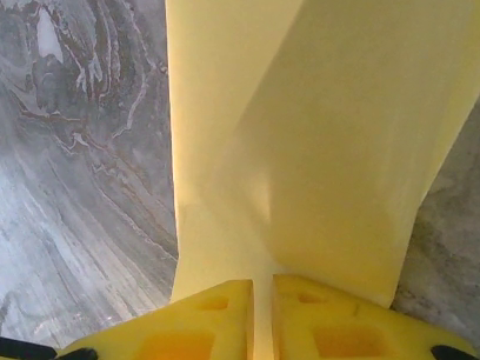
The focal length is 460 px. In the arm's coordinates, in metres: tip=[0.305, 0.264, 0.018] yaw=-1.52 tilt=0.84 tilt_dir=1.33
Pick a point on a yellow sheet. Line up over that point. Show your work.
Yellow sheet: pixel (341, 24)
Spot straight below the gripper: (272, 295)
Error right in the picture ≈ 0.017 m
Error up in the picture ≈ 0.054 m
Picture right, in the arm's axes = (cos(yaw), sin(yaw)) = (cos(-1.52), sin(-1.52)) = (0.051, -0.999)
Picture up, in the arm's axes = (-sin(yaw), cos(yaw)) = (0.999, 0.051)
Move = error right × picture right + error up × picture up = 0.017 × (0.051, -0.999) + 0.054 × (0.999, 0.051) = (0.055, -0.014) m
Goal = tip + move = (0.305, 0.264) + (0.055, -0.014) = (0.360, 0.250) m
Length of the move = √(0.055² + (-0.014)²) = 0.057 m
Lined up already (within 0.02 m)? 0.057 ≥ 0.02, so no
